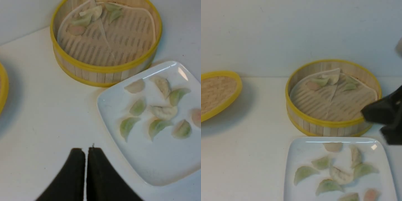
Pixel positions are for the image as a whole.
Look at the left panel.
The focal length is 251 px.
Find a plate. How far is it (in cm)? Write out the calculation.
Position in the image: (179, 159)
Opposite edges: (137, 74), (198, 169)
Apparent size = √((198 - 137)² + (169 - 74)²) = 113 px
True size ≈ 22.9 cm
Distance from the camera = focal length × true size / apparent size = 251 × 22.9 / 113 = 50.9 cm
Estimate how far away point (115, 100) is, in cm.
54.9
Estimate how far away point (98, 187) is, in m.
0.082
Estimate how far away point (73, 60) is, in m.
0.533
